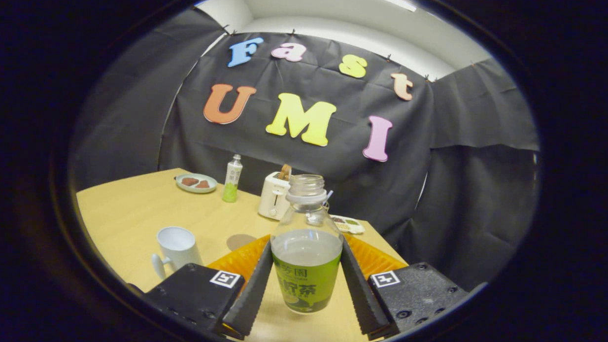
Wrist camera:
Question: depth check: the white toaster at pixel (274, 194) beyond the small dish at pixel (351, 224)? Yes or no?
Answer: No.

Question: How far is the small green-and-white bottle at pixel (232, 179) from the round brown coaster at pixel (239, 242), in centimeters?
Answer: 30.1 centimeters.

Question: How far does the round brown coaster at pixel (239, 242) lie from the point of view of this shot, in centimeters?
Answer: 34.7 centimeters.

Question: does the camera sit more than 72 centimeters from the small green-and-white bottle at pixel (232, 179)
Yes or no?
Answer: No.

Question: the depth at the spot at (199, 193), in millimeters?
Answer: 554 millimeters.

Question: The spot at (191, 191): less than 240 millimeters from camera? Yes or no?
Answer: No.

